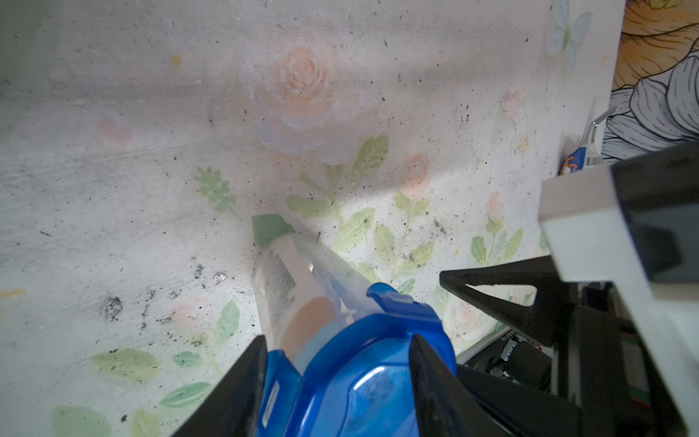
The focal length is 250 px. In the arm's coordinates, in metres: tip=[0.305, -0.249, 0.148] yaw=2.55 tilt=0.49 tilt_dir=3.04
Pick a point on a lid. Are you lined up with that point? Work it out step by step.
Lid: pixel (359, 378)
Spot straight below the gripper: (274, 236)
Gap right in the picture ≈ 0.004 m
Gap up in the picture ≈ -0.009 m
Picture right, in the arm's axes = (cos(yaw), sin(yaw)) = (cos(2.55), sin(2.55)) = (-0.830, 0.558)
Picture up, in the arm's axes = (-sin(yaw), cos(yaw)) = (-0.558, -0.830)
Move = gap right · picture right + gap up · picture up = 0.004 · (-0.830, 0.558) + (-0.009) · (-0.558, -0.830) = (0.002, 0.010) m
Target = tip + move = (0.305, -0.249) + (0.002, 0.010) = (0.307, -0.239) m
Distance to move = √(0.002² + 0.010²) = 0.010 m
Lined up (within 0.02 m)? 0.010 < 0.02, so yes
